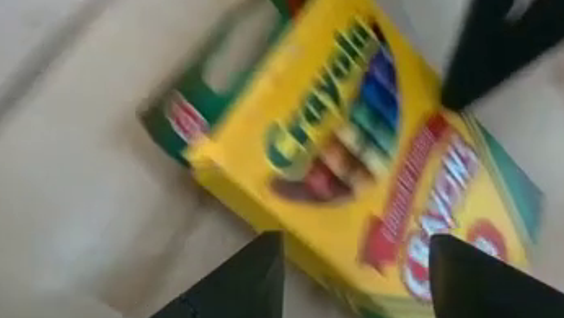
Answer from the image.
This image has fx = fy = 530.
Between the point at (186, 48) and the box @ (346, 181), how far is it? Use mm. My estimate is 49 mm.
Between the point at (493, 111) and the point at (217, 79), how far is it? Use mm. My estimate is 100 mm.
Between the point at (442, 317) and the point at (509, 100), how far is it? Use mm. My estimate is 111 mm.
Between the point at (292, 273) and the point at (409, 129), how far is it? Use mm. My estimate is 49 mm.
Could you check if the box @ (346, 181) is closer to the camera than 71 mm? no
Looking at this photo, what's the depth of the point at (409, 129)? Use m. About 0.140 m.
